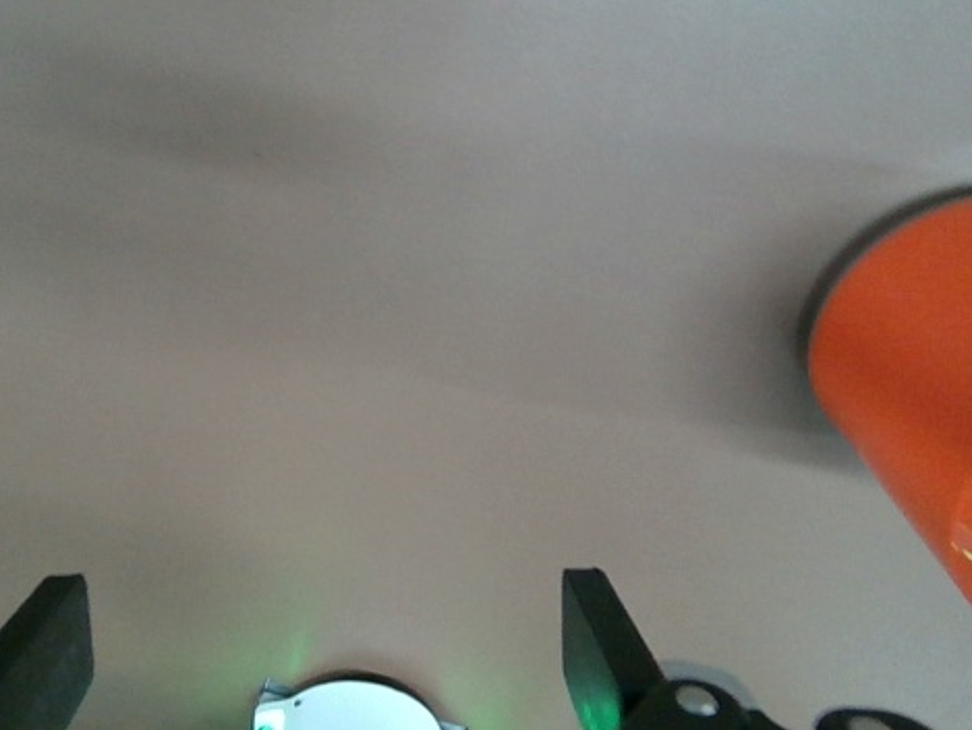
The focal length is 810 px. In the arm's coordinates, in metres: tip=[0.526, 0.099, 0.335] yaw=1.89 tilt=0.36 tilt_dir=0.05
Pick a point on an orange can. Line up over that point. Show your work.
Orange can: pixel (921, 326)
Going straight down, the gripper lands at: (412, 134)
Offset right in the picture ≈ 0.262 m
Offset up in the picture ≈ -0.071 m
Picture right, in the arm's axes = (cos(yaw), sin(yaw)) = (cos(1.89), sin(1.89)) = (-0.314, 0.949)
Picture up, in the arm's axes = (-sin(yaw), cos(yaw)) = (-0.949, -0.314)
Move = offset right · picture right + offset up · picture up = 0.262 · (-0.314, 0.949) + (-0.071) · (-0.949, -0.314) = (-0.015, 0.271) m
Goal = tip + move = (0.526, 0.099) + (-0.015, 0.271) = (0.511, 0.370) m
Length of the move = √((-0.015)² + 0.271²) = 0.271 m
Already lined up (within 0.02 m)? 0.271 ≥ 0.02, so no
